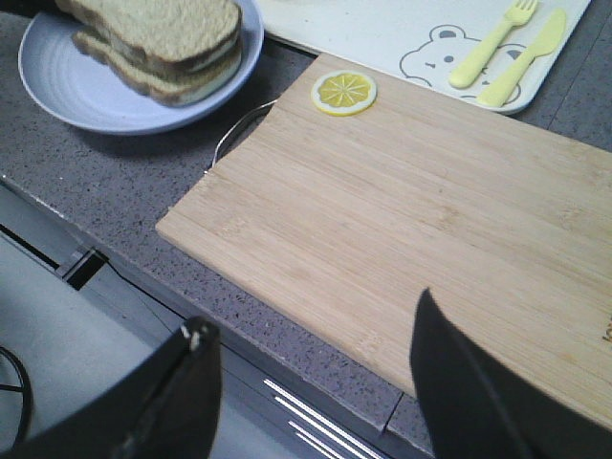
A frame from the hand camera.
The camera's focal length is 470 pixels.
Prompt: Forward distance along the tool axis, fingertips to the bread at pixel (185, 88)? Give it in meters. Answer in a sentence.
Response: The bread at pixel (185, 88) lies ahead of the gripper tips, along the gripper axis, by 0.349 m.

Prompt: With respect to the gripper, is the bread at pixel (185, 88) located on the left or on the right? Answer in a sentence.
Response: To reach the bread at pixel (185, 88), the hand has to go left.

